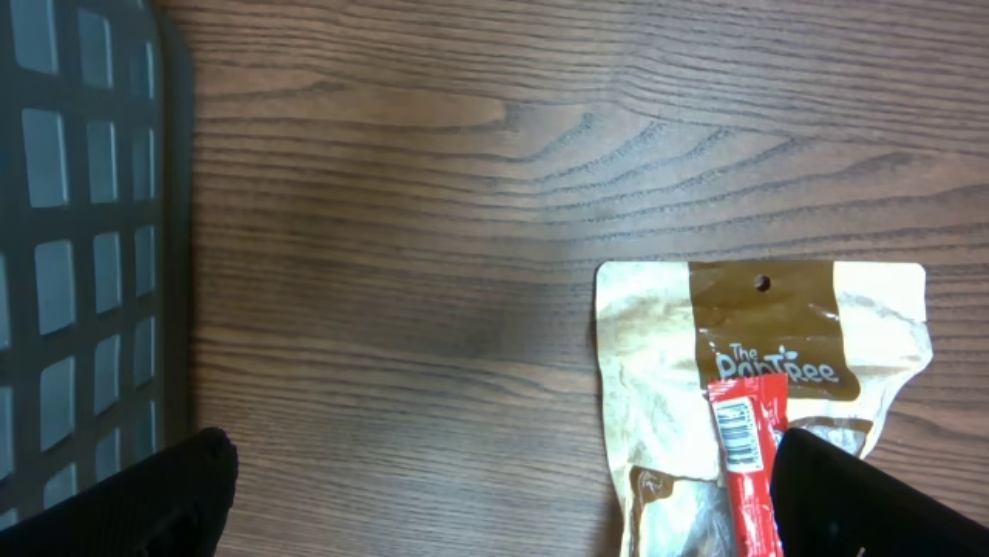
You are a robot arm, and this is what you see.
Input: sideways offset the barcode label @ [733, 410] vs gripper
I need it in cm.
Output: 10.6 to the right
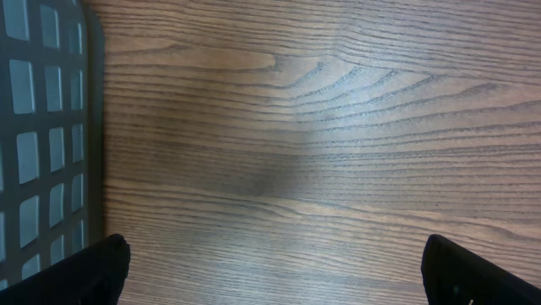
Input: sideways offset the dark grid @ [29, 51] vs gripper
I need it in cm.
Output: 12.3 to the left
